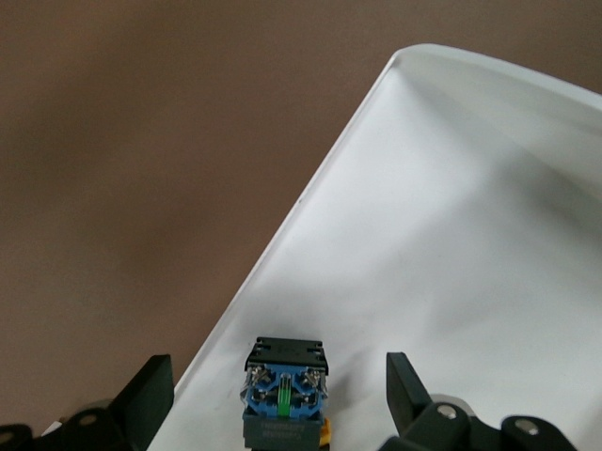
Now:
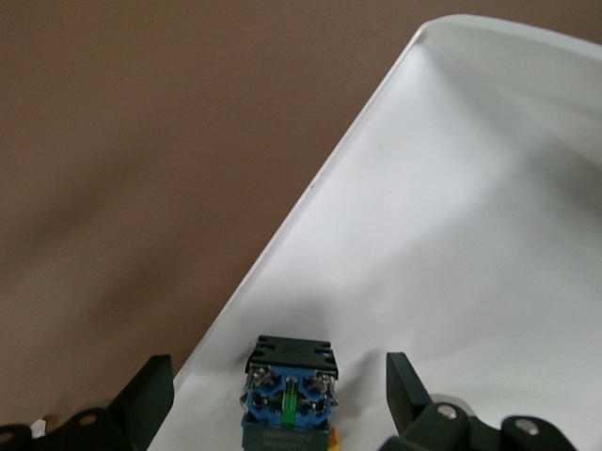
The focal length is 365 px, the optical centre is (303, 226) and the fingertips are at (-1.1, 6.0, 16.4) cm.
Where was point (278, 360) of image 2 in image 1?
[273, 359]
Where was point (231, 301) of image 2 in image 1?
[231, 306]
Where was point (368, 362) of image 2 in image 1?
[358, 358]
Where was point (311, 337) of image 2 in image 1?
[305, 337]
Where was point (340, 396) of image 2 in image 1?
[332, 390]
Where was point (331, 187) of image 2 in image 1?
[318, 200]
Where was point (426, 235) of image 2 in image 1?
[409, 240]
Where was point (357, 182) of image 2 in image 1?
[343, 194]
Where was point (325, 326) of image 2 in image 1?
[318, 327]
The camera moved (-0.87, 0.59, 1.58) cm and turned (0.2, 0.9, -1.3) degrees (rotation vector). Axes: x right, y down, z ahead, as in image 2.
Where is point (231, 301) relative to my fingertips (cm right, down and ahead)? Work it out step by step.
In image 1: (231, 306)
Lens distortion: small
Without the rotation = (231, 306) rotated by (-0.2, -0.9, 1.3) degrees = (223, 306)
Parallax in x = 223 − 231 = -8 px, too small to triangulate
Estimated depth ≈ 17.9 cm
Right of the camera = (x − centre x) × depth ÷ focal length = (231 − 303) × 17.9 ÷ 365 = -3.5 cm
Down from the camera = (y − centre y) × depth ÷ focal length = (301 − 226) × 17.9 ÷ 365 = 3.7 cm
Offset = (right, down, depth) − fingertips = (-3.5, 3.7, 17.9) − (-1.1, 6.0, 16.4) = (-2.4, -2.3, 1.5) cm
If I closed now, would that point be between the fingertips? no
